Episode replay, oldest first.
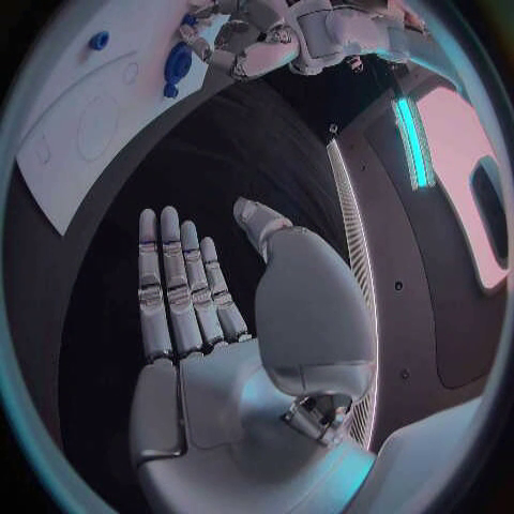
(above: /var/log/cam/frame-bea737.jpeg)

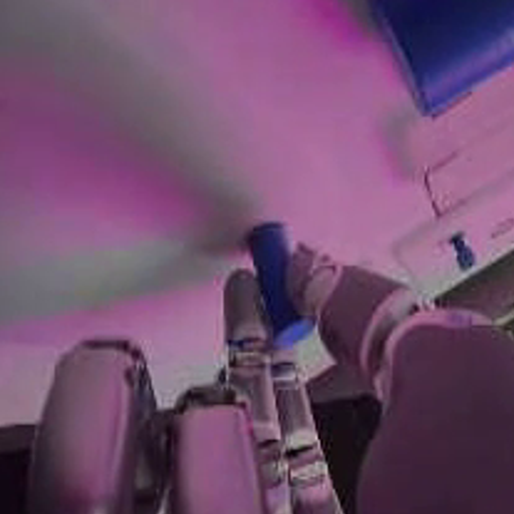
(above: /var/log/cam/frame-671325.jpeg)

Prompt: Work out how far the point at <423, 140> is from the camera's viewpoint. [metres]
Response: 0.13

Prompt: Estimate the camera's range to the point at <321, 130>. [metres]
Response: 0.12

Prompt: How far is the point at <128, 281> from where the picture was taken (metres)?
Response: 0.14

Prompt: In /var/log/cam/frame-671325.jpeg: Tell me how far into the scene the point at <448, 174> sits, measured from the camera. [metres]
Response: 0.13

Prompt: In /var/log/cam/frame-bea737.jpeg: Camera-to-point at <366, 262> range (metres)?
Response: 1.55

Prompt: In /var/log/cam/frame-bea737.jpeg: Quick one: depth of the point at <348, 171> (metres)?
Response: 2.18

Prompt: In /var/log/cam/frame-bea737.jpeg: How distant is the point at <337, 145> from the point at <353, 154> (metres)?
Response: 0.58

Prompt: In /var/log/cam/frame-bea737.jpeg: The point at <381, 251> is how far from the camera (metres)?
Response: 1.43

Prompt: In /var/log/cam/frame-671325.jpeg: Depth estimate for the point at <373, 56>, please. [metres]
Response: 0.10

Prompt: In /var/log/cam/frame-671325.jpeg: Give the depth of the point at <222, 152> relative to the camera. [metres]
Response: 0.11

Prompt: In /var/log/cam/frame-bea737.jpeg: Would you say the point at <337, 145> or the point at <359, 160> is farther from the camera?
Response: point at <337, 145>

